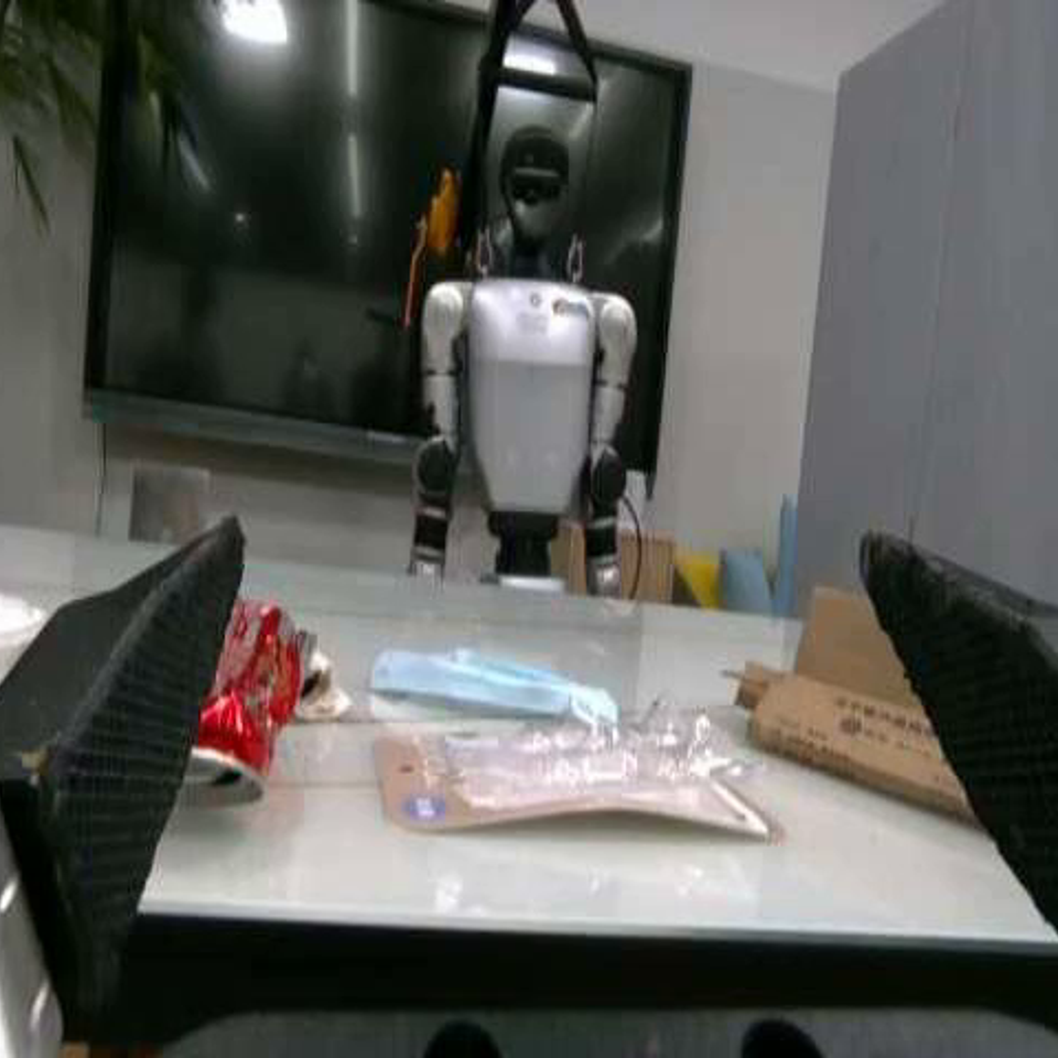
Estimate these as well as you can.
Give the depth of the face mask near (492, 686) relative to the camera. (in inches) Somewhere near 18.5 in.
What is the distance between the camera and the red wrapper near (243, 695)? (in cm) About 28.0 cm from the camera.
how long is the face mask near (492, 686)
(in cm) 16.8 cm or so.
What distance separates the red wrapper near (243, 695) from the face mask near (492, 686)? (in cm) Around 21.7 cm, point to point.
